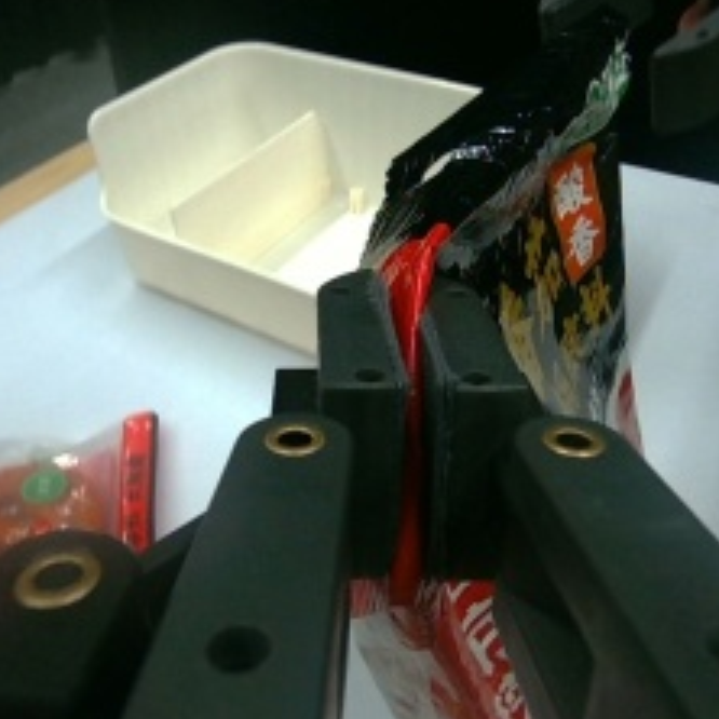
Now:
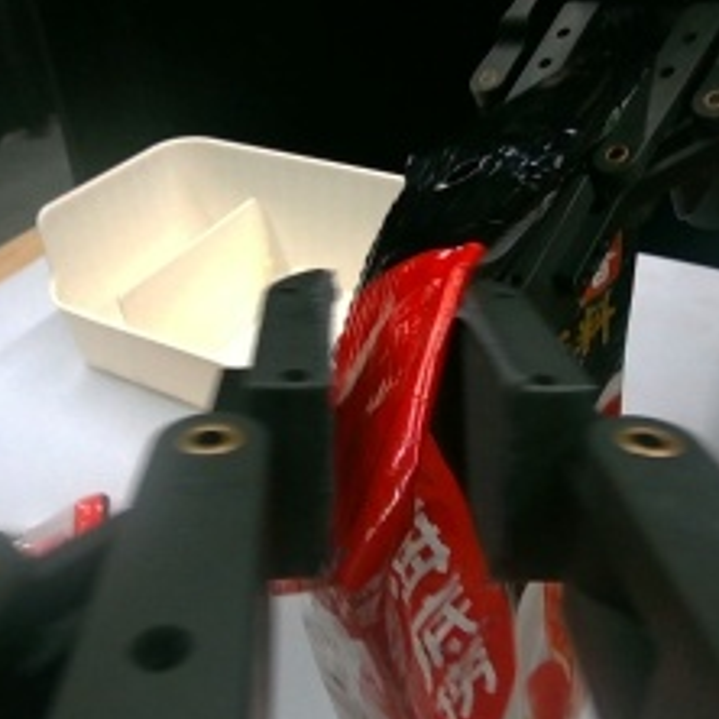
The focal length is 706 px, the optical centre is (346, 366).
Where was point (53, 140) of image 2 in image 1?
[100, 64]
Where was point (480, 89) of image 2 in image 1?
moved
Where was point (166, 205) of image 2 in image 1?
[221, 116]
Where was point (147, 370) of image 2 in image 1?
[198, 288]
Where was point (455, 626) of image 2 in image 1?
hidden
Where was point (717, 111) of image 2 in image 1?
moved
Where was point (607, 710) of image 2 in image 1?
on the gripper
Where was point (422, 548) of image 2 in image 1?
hidden
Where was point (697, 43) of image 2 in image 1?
out of view
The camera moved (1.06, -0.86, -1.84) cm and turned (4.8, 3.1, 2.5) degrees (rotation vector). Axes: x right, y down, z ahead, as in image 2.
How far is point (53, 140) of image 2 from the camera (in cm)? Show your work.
Same point in image 1: (100, 64)
Lens distortion: small
Without the rotation = (100, 64) rotated by (-4.8, -3.1, -2.5) degrees = (53, 138)
Parallax in y = 138 - 140 = -2 px, too small to triangulate
Depth by eye: about 246.4 cm
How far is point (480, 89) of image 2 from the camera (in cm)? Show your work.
Same point in image 1: it moved, so can't triangulate
Depth by eye: about 18.9 cm
